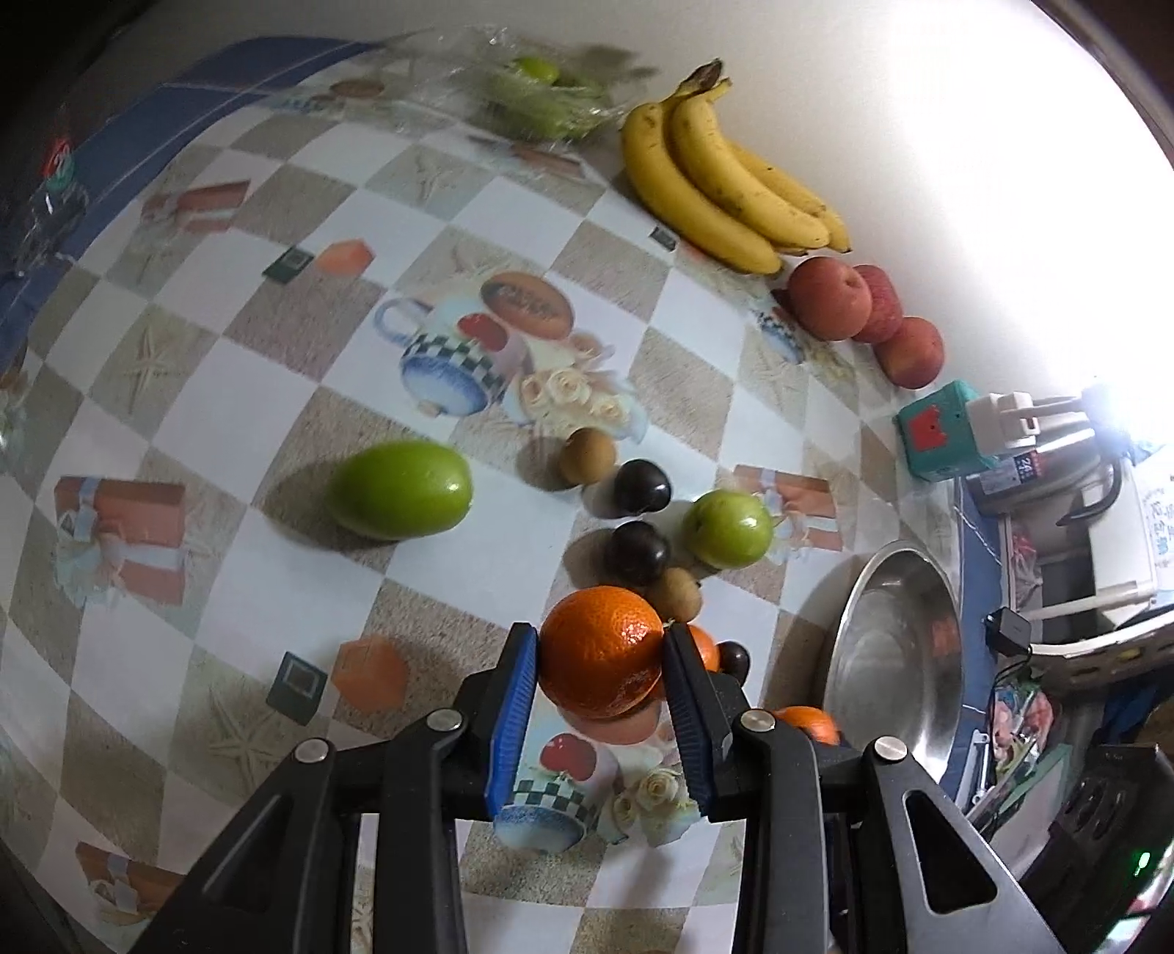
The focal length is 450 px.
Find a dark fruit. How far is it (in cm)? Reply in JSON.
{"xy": [642, 488], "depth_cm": 20.2}
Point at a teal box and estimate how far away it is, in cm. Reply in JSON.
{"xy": [935, 425], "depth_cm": 32.7}
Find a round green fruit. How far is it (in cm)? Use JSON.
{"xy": [401, 488], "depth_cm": 14.4}
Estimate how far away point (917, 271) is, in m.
0.339
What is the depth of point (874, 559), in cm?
24.6
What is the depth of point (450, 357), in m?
0.195
